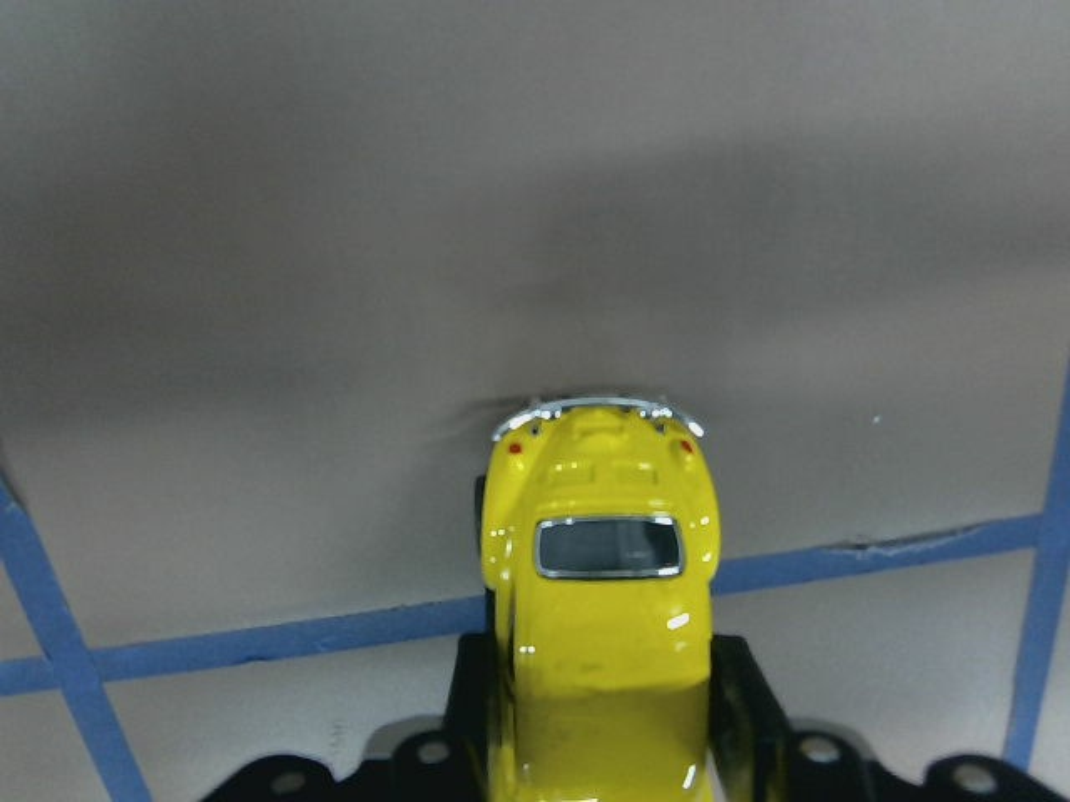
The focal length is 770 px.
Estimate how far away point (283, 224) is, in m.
0.149
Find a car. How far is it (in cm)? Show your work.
Position in the image: (599, 522)
Opposite edges: (489, 598), (709, 598)
Span in pixels = 709 - 489 = 220 px
Actual span: about 4.2 cm
Depth = focal length * actual span / span in pixels = 770 * 4.2 / 220 = 14.7 cm
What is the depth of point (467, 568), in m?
0.183
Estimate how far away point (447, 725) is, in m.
0.118
